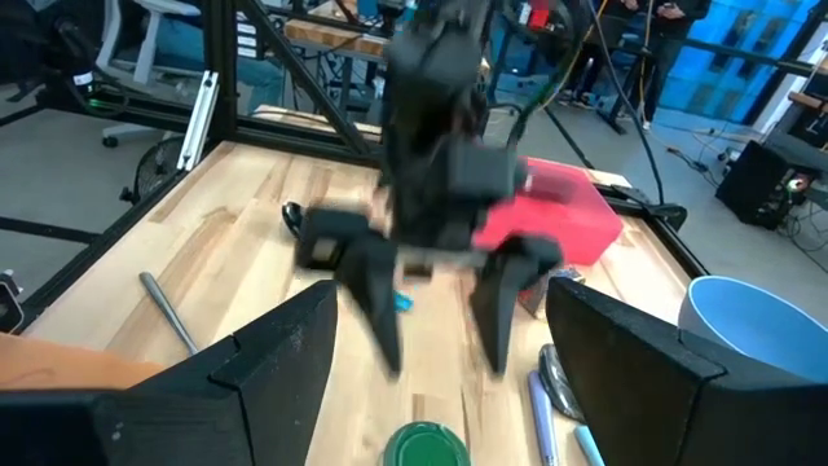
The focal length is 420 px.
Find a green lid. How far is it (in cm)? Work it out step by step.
Pixel: (423, 444)
Edges: (388, 443), (462, 443)
Apparent size = 462 - 388 = 74 px
Real size ≈ 3.8 cm
Depth = focal length * real size / apparent size = 420 * 3.8 / 74 = 21.6 cm
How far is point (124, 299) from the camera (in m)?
0.374
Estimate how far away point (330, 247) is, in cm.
26.3
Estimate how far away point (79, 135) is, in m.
2.140
